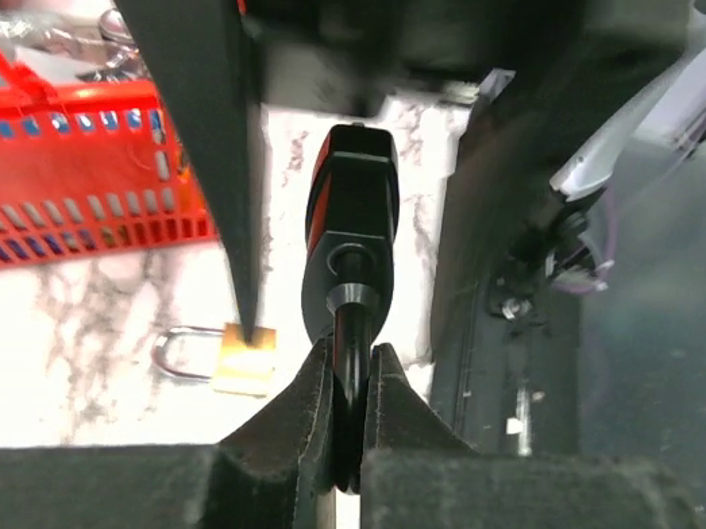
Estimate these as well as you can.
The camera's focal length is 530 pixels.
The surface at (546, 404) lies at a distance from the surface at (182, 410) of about 354 mm.
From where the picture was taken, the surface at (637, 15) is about 93 mm away.
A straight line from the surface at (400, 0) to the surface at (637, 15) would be 45 mm long.
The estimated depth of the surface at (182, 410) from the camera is 475 mm.
